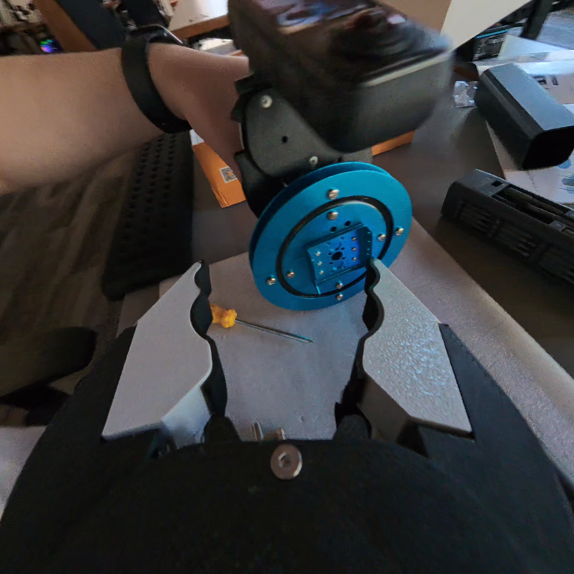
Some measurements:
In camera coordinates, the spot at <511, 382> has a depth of 17 cm.
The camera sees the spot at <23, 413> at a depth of 77 cm.
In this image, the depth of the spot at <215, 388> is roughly 7 cm.
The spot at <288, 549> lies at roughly 4 cm from the camera.
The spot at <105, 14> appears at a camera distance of 142 cm.
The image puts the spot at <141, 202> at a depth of 35 cm.
